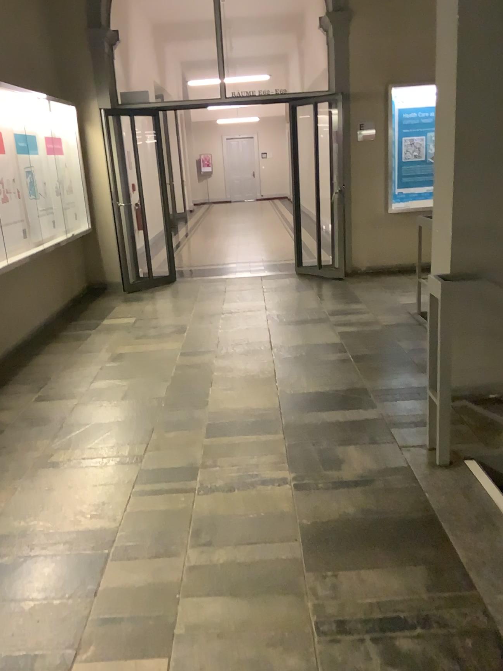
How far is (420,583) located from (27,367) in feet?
11.6

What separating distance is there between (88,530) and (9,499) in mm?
543

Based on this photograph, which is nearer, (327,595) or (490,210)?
(327,595)

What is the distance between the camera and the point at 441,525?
98.0 inches

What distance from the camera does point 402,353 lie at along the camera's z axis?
462 cm

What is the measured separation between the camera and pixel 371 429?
3423mm

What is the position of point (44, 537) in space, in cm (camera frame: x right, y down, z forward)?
(-86, 84, 258)

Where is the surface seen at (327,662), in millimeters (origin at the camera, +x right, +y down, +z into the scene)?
(229, 985, 1860)

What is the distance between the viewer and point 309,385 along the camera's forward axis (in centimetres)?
408

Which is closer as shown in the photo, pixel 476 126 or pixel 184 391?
pixel 476 126

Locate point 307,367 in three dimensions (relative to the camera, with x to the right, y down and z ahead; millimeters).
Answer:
(396, 232, 4407)

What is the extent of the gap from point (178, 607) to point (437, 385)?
1.58 metres

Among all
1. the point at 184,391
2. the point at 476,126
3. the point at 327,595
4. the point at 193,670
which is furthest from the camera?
the point at 184,391

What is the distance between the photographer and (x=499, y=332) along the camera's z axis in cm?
364

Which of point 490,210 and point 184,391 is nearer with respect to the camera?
point 490,210

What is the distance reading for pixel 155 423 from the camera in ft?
12.0

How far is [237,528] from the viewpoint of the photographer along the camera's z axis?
2.57m

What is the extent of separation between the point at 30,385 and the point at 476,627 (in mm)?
3374

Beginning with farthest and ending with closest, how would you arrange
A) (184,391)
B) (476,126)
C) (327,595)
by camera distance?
(184,391) → (476,126) → (327,595)

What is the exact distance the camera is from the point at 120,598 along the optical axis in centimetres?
219

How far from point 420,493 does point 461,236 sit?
1.54 meters

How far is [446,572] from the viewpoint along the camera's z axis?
222cm

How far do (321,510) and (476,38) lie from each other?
2513 mm
